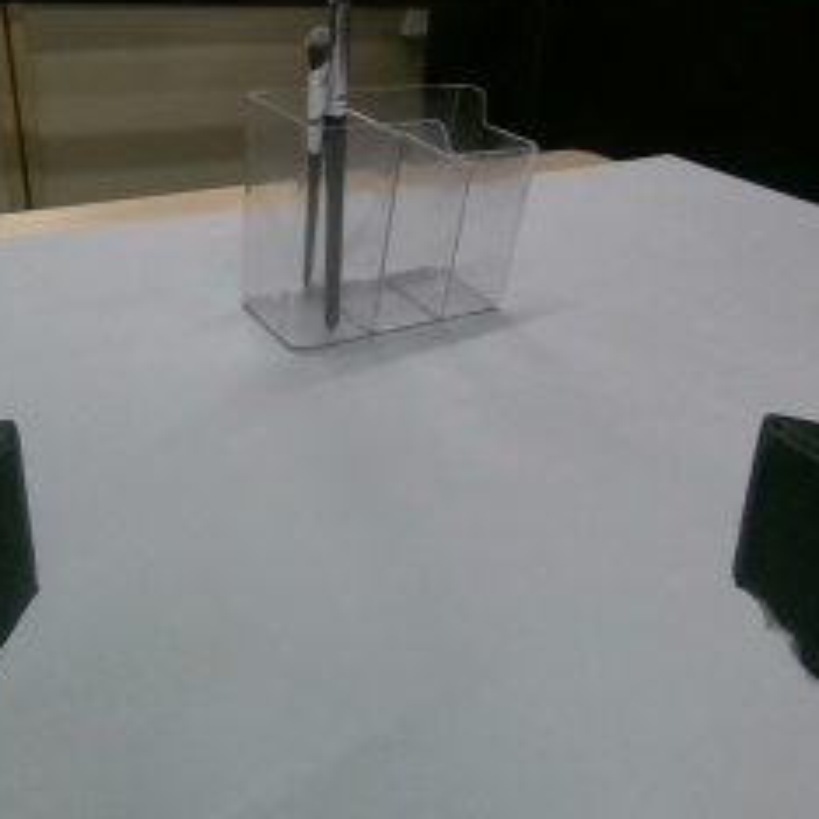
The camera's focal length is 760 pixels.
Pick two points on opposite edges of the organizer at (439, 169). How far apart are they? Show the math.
True size ≈ 13.4 cm
Edges: (247, 221), (523, 211)
Apparent size = √((523 − 247)² + (221 − 211)²) = 276 px
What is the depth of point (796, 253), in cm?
51.2
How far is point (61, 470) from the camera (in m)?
0.264
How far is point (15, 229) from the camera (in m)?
0.496
